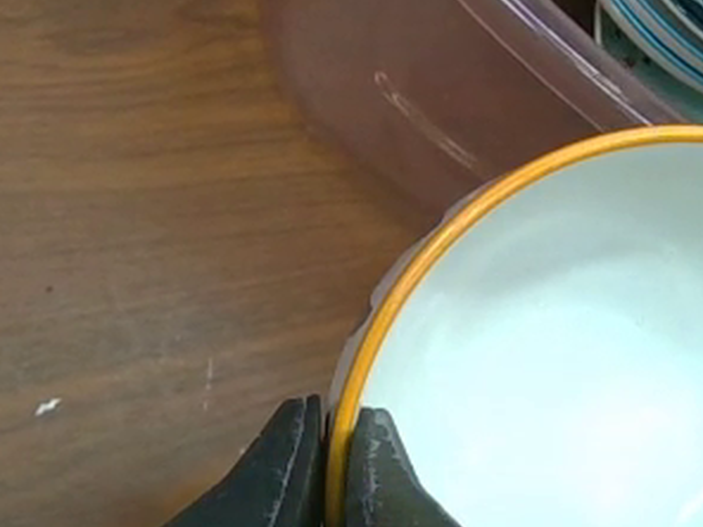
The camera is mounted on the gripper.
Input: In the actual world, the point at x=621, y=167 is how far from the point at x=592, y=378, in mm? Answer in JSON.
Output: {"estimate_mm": 46}
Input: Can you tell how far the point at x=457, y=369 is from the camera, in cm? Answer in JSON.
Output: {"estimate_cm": 16.7}
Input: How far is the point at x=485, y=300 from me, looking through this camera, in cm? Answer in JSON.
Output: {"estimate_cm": 16.6}
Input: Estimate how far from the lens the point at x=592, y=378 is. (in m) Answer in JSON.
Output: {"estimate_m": 0.175}
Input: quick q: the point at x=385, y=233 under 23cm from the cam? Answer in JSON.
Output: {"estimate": false}
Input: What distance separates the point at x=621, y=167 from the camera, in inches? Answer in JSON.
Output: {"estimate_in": 5.8}
